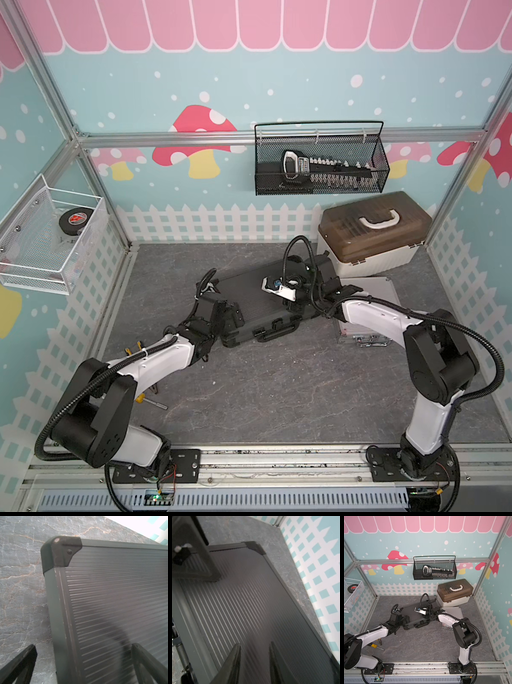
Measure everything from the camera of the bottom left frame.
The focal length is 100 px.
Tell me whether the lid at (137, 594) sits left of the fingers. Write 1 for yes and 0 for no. 0
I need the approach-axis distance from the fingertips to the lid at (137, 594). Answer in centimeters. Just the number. 5.1
